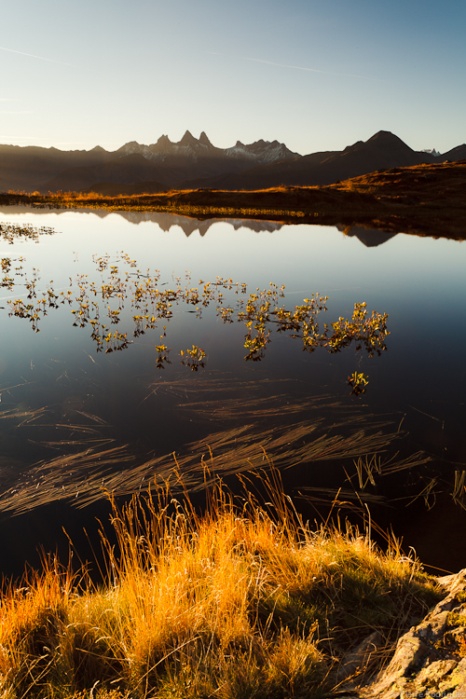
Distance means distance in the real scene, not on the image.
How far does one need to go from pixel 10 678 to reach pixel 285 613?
2.28 metres

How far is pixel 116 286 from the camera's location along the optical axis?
720 inches

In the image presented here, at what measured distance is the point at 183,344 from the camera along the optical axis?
11.5 meters

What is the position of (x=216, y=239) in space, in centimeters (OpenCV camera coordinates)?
(-157, -1057, 3189)

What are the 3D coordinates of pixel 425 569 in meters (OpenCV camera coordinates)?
(2.48, 2.84, 4.25)

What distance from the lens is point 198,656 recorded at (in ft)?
8.59

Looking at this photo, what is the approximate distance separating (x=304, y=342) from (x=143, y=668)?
10.2 metres

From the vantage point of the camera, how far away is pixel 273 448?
6422 millimetres

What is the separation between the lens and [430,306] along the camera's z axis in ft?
53.3

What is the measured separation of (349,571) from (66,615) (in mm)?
2827

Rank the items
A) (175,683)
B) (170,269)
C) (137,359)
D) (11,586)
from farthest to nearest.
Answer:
(170,269) → (137,359) → (11,586) → (175,683)

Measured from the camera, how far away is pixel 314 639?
2.79 meters

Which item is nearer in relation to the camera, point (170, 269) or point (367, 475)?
point (367, 475)

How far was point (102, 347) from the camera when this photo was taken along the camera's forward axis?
10.9 meters

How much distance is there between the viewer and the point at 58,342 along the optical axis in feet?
36.4

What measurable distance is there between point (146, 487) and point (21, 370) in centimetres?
581

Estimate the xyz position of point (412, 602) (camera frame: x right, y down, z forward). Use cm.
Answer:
(169, 239, 312)

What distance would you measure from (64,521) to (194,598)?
8.50 feet

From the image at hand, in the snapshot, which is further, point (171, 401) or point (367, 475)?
point (171, 401)

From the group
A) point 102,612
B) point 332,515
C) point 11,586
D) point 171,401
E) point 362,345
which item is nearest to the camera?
point 102,612

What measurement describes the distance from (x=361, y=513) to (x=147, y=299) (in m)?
13.9

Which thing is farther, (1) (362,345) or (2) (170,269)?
(2) (170,269)

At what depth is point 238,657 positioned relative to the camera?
259 centimetres
